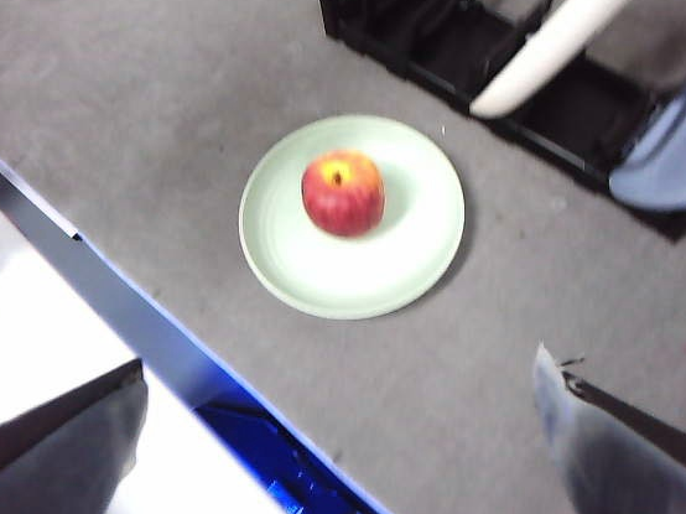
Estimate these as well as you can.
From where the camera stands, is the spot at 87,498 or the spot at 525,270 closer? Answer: spot at 87,498
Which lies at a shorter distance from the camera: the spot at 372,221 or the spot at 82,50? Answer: spot at 372,221
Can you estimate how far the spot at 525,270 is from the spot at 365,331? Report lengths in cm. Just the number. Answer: 14.8
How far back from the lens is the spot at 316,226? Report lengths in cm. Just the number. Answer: 48.1
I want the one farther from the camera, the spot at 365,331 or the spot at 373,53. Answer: spot at 373,53
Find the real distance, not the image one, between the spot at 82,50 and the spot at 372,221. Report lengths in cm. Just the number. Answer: 40.0
